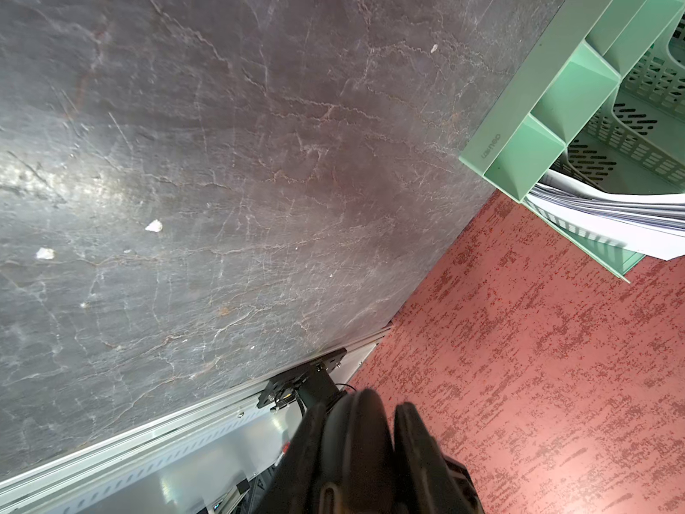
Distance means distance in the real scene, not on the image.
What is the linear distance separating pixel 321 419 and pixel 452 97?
0.306 m

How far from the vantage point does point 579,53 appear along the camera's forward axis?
0.319 meters

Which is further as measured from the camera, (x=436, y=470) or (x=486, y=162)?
(x=486, y=162)

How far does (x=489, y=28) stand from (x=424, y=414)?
0.752 m

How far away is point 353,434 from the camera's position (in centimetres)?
8.1

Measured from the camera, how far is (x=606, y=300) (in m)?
0.523

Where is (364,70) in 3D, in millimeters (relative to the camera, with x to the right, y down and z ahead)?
(16, -122, 200)

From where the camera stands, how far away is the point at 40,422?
226mm

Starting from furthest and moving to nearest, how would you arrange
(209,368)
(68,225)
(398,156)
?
(209,368) → (398,156) → (68,225)

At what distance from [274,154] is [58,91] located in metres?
0.104

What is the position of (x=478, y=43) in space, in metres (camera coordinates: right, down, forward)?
(0.127, -0.186, 0.259)

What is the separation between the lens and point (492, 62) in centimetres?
29.1

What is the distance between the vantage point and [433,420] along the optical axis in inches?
28.23

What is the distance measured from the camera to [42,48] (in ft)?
0.366

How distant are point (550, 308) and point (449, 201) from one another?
1.100 feet

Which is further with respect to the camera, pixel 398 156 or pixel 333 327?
pixel 333 327

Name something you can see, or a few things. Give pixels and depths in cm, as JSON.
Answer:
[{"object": "black oval mouse", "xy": [354, 438], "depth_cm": 8.0}]

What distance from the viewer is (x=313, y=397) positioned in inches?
19.25
